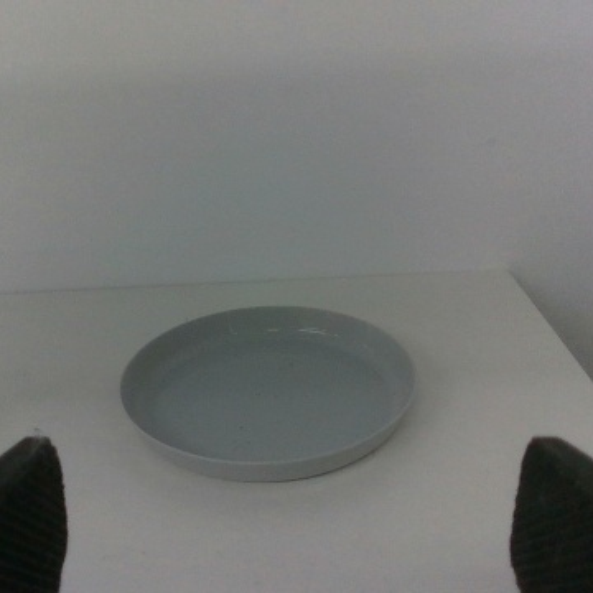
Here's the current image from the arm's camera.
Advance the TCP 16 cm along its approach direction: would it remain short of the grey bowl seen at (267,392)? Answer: Yes.
